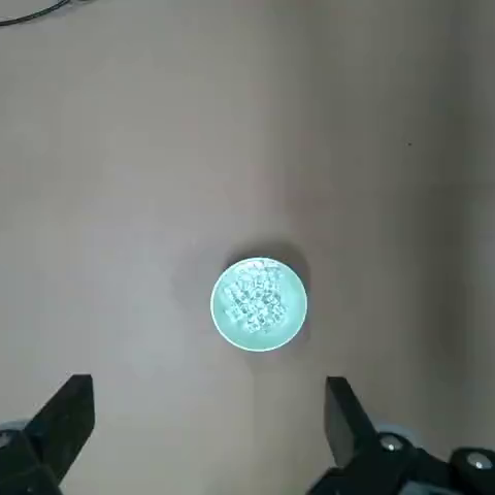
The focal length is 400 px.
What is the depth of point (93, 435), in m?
0.640
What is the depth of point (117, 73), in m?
0.574
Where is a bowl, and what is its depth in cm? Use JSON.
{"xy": [259, 322], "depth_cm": 59.8}
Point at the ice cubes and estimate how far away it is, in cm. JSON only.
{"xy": [255, 295], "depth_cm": 59.4}
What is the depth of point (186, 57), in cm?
57.1
